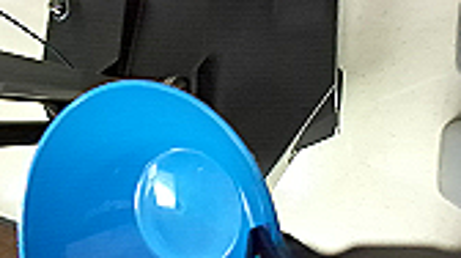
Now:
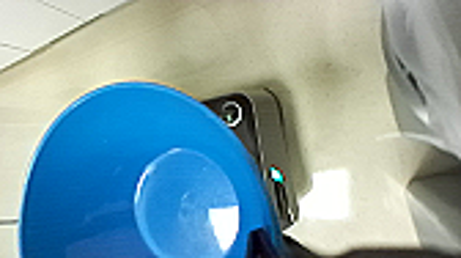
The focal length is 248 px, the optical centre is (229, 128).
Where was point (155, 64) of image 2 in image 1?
out of view
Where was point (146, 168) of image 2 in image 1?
moved
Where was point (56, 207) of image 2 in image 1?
moved
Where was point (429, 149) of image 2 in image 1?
out of view
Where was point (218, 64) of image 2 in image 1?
out of view
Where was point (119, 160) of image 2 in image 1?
moved
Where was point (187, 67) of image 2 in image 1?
out of view
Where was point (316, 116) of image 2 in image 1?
[368, 36]
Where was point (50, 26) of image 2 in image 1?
out of view
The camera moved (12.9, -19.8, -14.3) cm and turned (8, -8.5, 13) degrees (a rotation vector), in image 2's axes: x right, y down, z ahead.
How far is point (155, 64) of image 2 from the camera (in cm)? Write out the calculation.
Match in image 1: out of view, so can't triangulate
Depth by eye ≈ 104.3 cm
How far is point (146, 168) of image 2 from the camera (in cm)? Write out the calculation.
Match in image 1: it moved, so can't triangulate
Depth by eye ≈ 21.4 cm
